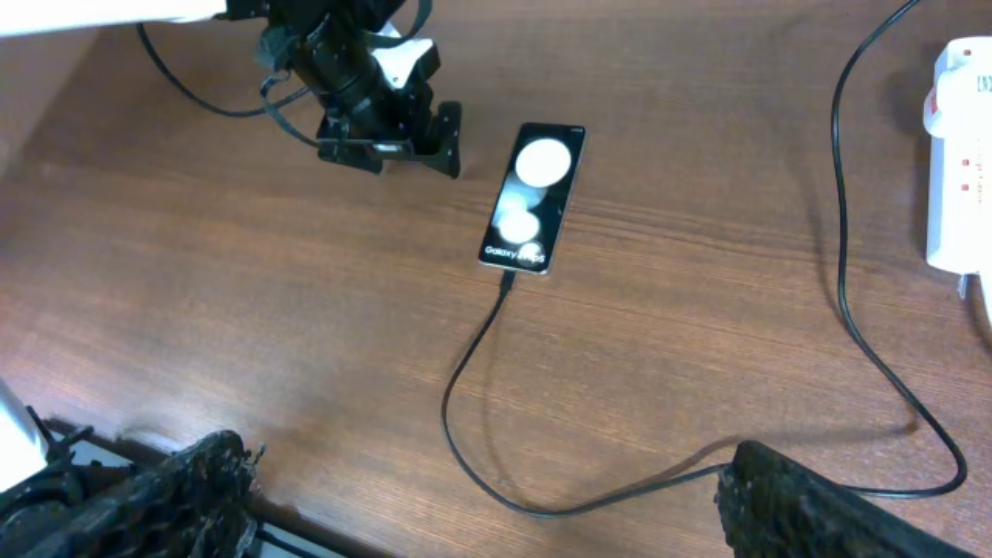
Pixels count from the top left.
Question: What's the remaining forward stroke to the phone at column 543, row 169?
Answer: ~43.4 cm

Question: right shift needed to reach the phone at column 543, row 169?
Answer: Yes

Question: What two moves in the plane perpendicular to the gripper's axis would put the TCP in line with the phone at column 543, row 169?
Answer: Right 4.9 cm and down 4.0 cm

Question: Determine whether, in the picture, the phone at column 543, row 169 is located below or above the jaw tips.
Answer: Above

